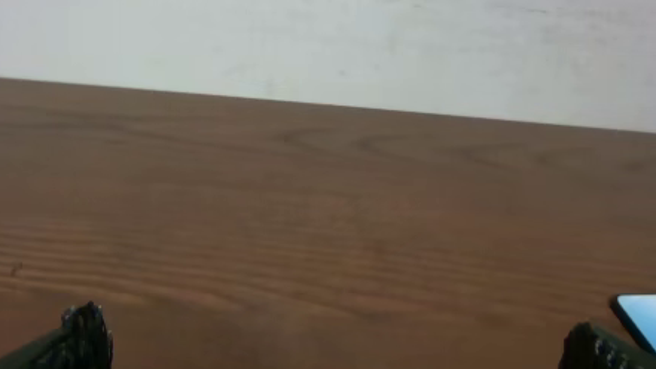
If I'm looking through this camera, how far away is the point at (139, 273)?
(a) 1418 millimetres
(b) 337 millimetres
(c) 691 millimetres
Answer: b
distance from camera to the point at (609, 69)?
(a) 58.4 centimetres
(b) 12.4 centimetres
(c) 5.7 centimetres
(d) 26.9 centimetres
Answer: a
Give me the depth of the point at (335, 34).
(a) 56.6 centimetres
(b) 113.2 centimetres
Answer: a
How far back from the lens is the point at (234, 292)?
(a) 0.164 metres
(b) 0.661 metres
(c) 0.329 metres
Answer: c
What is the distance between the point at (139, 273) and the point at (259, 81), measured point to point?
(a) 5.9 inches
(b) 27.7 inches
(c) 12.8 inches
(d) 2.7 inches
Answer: c
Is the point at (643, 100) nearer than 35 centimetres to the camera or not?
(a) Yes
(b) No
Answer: b
